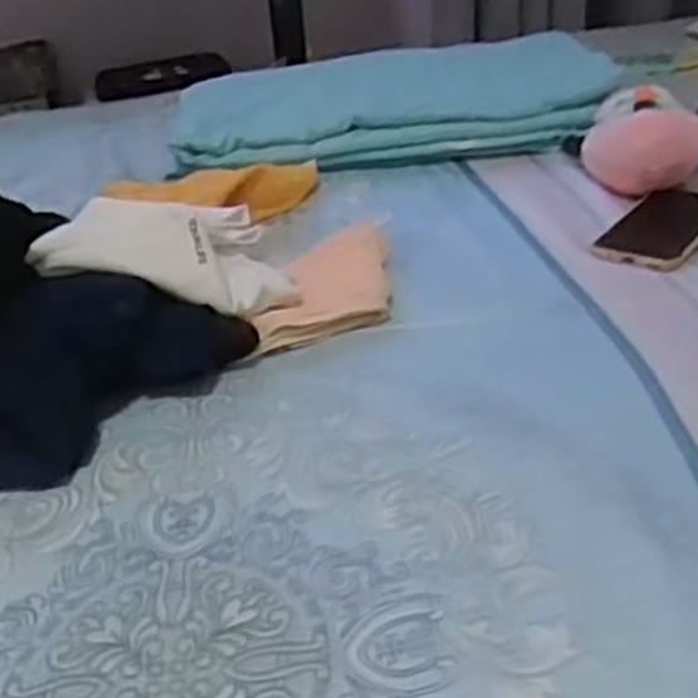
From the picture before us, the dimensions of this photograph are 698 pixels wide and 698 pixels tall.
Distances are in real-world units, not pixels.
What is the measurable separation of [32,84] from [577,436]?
65.32 inches

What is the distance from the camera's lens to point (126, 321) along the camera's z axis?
0.681m

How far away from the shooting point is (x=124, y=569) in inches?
21.79

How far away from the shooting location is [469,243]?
2.745 feet

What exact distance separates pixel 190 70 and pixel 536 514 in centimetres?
168.6

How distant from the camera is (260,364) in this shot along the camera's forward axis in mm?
735

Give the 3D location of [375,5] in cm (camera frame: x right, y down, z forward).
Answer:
(5.9, -76.1, 212.9)

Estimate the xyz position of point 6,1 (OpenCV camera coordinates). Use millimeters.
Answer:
(-810, -822, 2235)

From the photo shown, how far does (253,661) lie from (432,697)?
0.303 feet

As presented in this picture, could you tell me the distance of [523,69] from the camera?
1.090 m

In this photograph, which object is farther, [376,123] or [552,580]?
[376,123]

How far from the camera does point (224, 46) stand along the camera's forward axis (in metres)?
2.198

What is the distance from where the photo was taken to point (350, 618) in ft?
1.706

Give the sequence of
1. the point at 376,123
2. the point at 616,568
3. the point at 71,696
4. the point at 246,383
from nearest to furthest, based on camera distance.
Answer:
the point at 71,696
the point at 616,568
the point at 246,383
the point at 376,123

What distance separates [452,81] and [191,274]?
0.483 metres

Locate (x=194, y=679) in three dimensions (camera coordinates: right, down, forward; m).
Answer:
(-0.078, 0.167, 0.491)

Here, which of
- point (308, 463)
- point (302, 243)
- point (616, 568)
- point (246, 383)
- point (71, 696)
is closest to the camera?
point (71, 696)

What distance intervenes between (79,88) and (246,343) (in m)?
1.807

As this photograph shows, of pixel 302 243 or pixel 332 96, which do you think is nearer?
pixel 302 243

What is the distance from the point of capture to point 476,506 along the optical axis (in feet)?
1.916

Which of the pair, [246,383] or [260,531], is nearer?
[260,531]

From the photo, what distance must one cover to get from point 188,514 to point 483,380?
226mm

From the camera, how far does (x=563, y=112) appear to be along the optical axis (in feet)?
3.312
